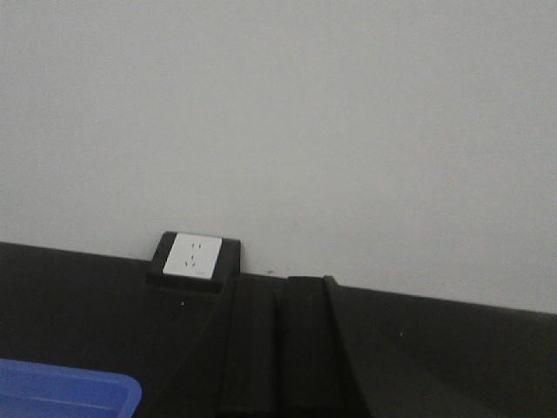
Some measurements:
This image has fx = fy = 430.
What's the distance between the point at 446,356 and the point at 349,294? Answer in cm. 20.4 cm
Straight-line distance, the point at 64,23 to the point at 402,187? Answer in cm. 64.8 cm
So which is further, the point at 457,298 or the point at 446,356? The point at 457,298
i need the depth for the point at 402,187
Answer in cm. 73.5 cm
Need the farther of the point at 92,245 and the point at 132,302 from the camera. The point at 92,245
